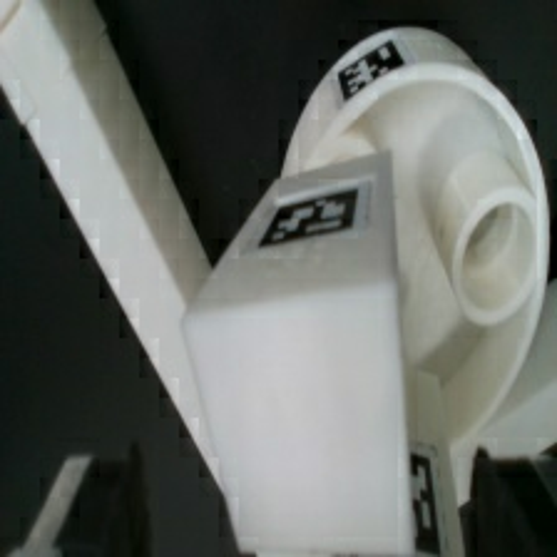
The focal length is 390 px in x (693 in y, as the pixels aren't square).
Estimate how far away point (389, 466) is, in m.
0.066
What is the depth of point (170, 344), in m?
0.151
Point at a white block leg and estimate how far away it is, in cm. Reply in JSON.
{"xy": [299, 374], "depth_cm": 6.4}
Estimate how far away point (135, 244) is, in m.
0.139
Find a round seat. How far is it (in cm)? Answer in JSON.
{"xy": [461, 237], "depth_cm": 13.9}
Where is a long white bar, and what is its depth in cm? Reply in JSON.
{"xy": [88, 200], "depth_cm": 13.3}
